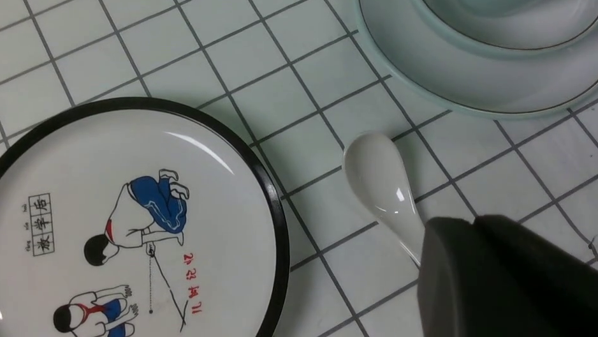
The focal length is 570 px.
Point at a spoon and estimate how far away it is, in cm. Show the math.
Pixel: (373, 163)
Endpoints: (361, 135), (404, 250)
Apparent span = sqrt((404 - 361)^2 + (250 - 135)^2) = 123 px
Real span: about 7.2 cm
Distance = focal length * real span / apparent span = 570 * 7.2 / 123 = 33.4 cm
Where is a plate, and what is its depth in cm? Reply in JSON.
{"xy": [122, 237], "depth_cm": 34.3}
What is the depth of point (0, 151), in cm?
37.1
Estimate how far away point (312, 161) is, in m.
0.366
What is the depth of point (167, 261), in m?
0.338
